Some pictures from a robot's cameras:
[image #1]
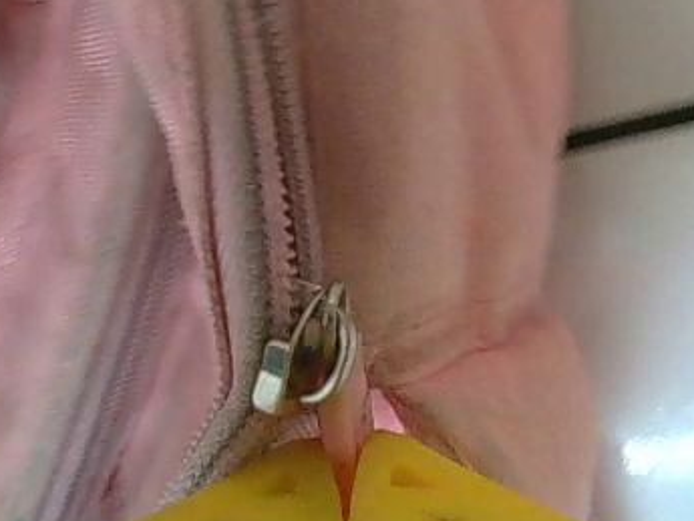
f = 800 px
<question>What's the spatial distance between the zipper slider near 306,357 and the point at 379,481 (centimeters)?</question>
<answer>about 1.4 cm</answer>
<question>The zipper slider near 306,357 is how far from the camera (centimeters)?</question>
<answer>about 8.2 cm</answer>
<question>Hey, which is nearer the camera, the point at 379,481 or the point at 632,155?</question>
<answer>the point at 379,481</answer>
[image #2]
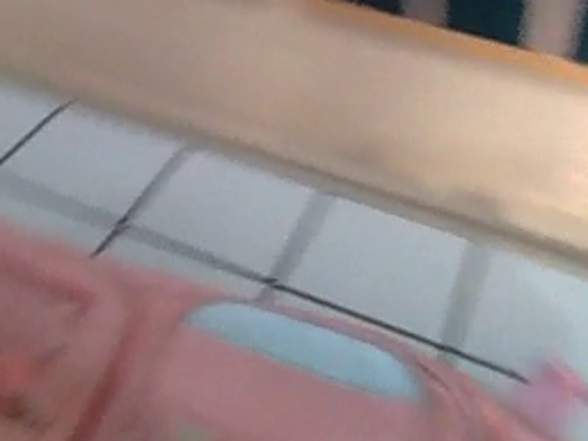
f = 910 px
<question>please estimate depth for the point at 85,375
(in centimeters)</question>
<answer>about 38.6 cm</answer>
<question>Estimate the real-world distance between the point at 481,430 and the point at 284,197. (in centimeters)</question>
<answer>about 22.3 cm</answer>
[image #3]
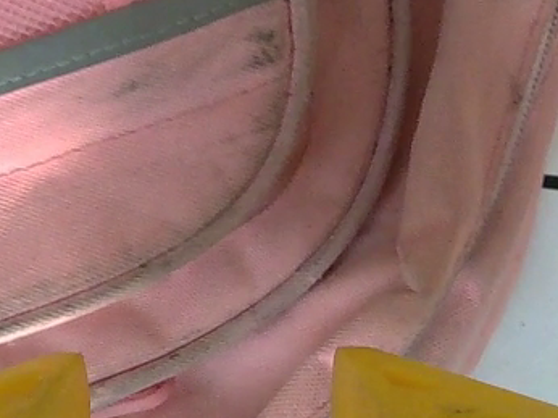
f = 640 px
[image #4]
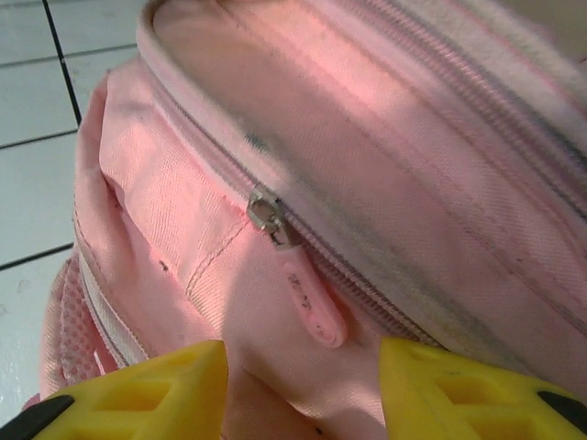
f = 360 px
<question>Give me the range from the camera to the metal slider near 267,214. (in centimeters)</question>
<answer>about 9.0 cm</answer>
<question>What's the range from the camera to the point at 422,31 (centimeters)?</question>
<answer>about 9.0 cm</answer>
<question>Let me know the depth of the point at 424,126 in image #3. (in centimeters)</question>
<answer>about 14.8 cm</answer>
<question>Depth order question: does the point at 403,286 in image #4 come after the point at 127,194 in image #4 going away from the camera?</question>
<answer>no</answer>
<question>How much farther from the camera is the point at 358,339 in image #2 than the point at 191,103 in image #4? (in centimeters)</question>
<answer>34.0 cm</answer>
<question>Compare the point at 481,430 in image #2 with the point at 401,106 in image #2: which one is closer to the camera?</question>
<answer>the point at 481,430 in image #2</answer>
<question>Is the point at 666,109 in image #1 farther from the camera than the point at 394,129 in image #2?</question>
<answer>no</answer>
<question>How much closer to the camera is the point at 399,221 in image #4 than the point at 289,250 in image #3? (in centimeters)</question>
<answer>6.4 cm</answer>
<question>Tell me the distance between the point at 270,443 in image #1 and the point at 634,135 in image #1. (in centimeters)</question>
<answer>about 8.3 cm</answer>
